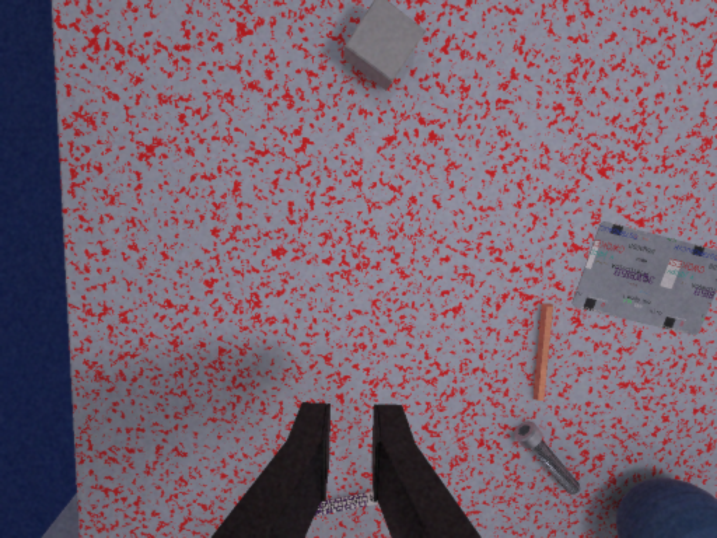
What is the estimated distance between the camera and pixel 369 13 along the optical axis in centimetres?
21.5

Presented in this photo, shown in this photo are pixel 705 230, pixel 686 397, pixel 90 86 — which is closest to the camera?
pixel 90 86

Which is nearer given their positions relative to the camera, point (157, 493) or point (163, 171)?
point (163, 171)

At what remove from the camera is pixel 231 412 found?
0.28 m

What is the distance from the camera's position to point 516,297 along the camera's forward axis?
0.28 metres

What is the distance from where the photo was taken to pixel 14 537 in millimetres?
1364

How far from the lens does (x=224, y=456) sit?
29.2 cm

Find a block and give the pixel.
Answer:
(383,42)

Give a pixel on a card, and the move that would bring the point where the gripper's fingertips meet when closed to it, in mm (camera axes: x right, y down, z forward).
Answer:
[647,279], offset (178, -54, 109)

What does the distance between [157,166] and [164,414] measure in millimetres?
149

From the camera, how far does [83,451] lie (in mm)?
286

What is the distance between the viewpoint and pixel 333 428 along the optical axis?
29.1 cm

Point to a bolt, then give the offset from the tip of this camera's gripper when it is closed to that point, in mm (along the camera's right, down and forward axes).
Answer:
(545,456), offset (120, 57, 119)

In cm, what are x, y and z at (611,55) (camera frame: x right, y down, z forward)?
(13.8, -11.7, 25.2)

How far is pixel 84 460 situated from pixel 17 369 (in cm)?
123.6

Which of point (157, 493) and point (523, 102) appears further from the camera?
point (157, 493)

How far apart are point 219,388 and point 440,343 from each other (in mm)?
138

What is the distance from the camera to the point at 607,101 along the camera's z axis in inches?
10.11

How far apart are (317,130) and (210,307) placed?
0.12m

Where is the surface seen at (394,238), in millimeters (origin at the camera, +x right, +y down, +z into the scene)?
(21, -17, 267)
